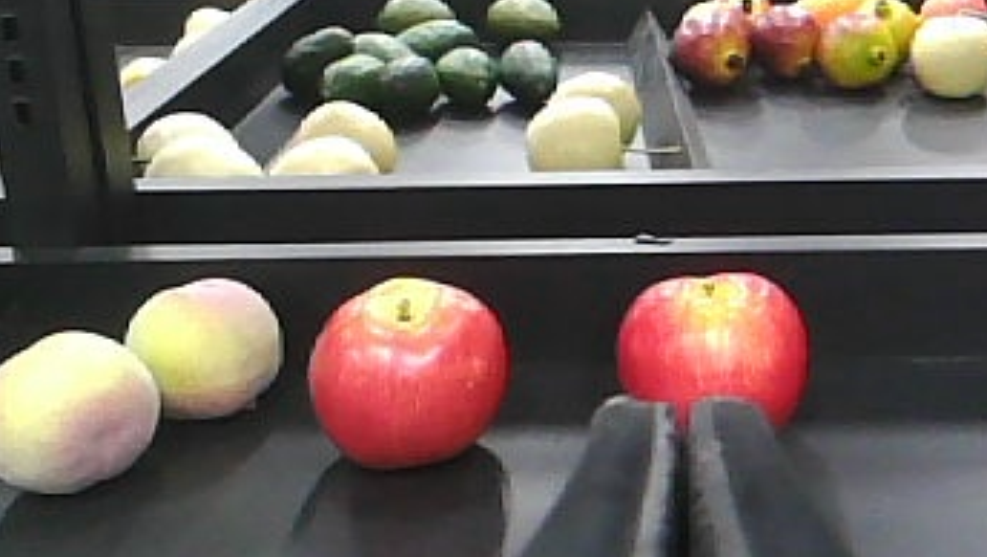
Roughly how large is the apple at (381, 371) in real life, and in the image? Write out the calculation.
Real size ≈ 9.7 cm
Edge pixels: (308, 371), (506, 371)
Apparent size = 506 − 308 = 198 px
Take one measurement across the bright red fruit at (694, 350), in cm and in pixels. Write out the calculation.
Real size ≈ 9.6 cm
Edge pixels: (618, 350), (807, 350)
Apparent size = 807 − 618 = 189 px
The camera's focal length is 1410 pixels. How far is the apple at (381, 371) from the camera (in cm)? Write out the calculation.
Distance = focal length × real size ÷ apparent size = 1410 × 9.7 ÷ 198 = 69.1 cm
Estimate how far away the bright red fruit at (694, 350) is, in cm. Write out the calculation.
Distance = focal length × real size ÷ apparent size = 1410 × 9.6 ÷ 189 = 71.6 cm
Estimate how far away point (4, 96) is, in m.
0.82
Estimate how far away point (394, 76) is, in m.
1.28
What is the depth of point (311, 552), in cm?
64.6
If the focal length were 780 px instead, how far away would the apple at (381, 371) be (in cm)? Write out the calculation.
Distance = focal length × real size ÷ apparent size = 780 × 9.7 ÷ 198 = 38.2 cm
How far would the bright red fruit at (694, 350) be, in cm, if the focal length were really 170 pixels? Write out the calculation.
Distance = focal length × real size ÷ apparent size = 170 × 9.6 ÷ 189 = 8.6 cm
